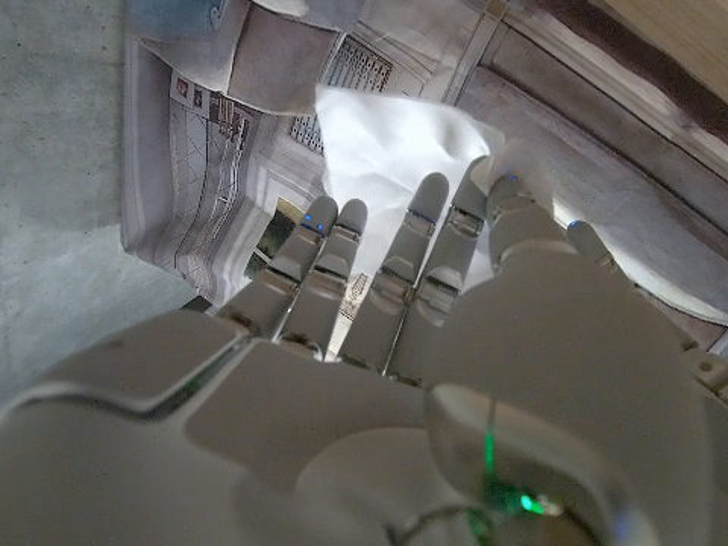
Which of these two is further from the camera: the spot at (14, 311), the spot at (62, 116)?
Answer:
The spot at (14, 311) is more distant.
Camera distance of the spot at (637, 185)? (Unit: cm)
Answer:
It's 45.1 cm away.
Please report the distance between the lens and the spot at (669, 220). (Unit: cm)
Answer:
45.0 cm.
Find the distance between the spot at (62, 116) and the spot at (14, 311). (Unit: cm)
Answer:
Straight line: 47.3 cm.
